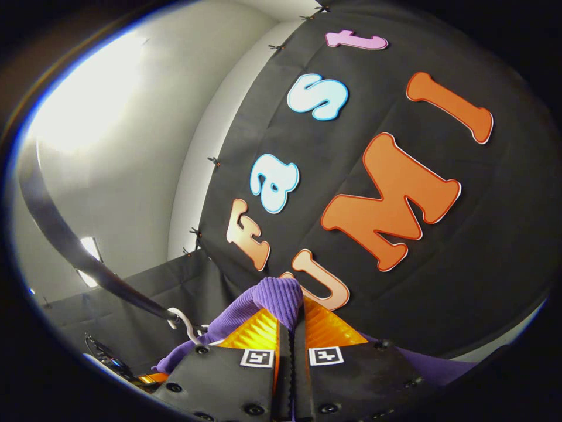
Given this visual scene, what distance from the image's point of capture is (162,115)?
123.4 centimetres

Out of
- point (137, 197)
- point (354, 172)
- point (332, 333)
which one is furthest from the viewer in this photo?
point (137, 197)

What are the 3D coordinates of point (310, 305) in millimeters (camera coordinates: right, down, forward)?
(21, 77, 117)

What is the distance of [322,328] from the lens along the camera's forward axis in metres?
0.09

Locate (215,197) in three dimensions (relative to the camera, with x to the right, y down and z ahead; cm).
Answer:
(-38.3, -9.2, 104.4)

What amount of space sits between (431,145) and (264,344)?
58.1cm

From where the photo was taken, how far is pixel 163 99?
3.651 ft

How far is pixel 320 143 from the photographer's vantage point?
584mm

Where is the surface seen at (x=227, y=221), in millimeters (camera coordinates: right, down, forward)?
(-294, 63, 990)

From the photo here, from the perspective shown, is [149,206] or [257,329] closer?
[257,329]

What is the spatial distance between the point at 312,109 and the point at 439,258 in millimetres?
700

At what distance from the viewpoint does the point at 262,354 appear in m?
0.06

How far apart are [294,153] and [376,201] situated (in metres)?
0.35

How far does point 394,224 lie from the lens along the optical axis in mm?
473

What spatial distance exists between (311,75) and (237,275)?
1.18 m

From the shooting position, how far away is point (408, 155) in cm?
41.1

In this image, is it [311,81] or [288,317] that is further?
[311,81]

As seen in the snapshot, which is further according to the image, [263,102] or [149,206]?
[149,206]

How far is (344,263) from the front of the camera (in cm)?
59.4

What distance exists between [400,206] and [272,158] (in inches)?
20.32

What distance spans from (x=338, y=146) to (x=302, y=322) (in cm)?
57.1

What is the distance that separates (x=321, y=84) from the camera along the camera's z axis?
0.52m

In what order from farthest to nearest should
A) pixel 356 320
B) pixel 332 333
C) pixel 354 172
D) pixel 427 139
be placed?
pixel 356 320, pixel 354 172, pixel 427 139, pixel 332 333
